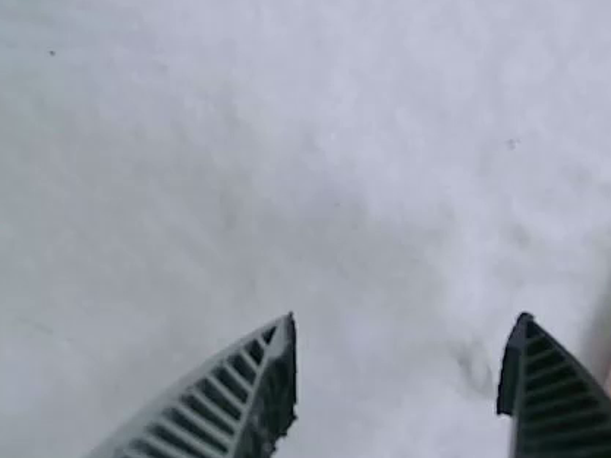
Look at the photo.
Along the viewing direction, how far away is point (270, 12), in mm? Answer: Approximately 141 mm.
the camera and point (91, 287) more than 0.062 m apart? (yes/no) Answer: Yes.
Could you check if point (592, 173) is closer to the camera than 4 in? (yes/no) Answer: No.
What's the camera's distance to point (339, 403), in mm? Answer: Close to 146 mm.
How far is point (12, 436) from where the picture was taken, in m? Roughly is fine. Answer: Looks like 0.15 m.
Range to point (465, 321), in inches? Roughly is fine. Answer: The depth is 6 in.
